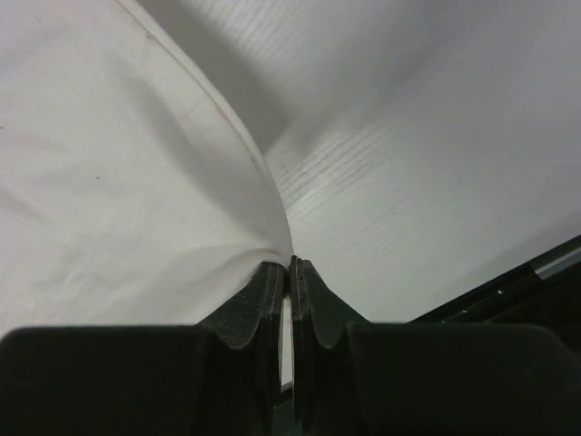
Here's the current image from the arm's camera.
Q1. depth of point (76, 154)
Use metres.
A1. 0.197

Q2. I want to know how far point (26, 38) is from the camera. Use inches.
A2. 6.5

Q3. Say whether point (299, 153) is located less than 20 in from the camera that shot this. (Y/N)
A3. Y

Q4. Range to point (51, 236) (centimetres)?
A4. 22.9

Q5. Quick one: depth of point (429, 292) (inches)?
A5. 9.8

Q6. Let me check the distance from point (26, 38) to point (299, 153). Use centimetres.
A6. 14.3

